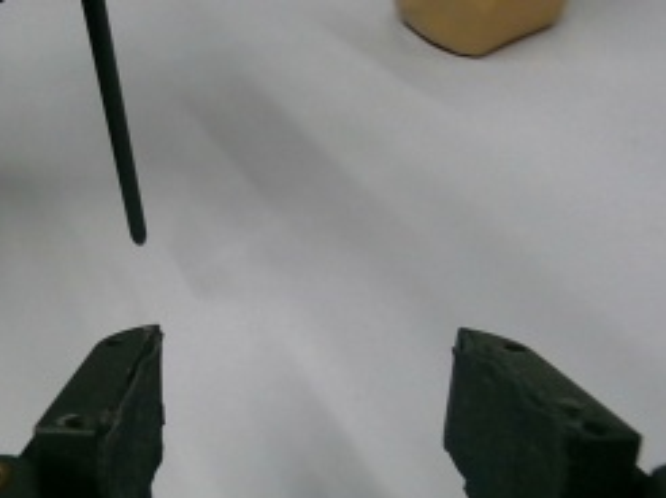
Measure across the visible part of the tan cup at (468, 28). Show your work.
Real size ≈ 5.9 cm
Edge pixels: (412, 28), (542, 28)
Apparent size = 542 - 412 = 130 px
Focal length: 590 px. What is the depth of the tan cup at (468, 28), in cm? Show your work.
Depth = focal length × real size / apparent size = 590 × 5.9 / 130 = 26.8 cm
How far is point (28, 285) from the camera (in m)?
0.248
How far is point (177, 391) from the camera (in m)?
0.198
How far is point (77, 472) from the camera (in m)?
0.070
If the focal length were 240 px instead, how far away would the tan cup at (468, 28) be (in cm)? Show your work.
Depth = focal length × real size / apparent size = 240 × 5.9 / 130 = 10.9 cm
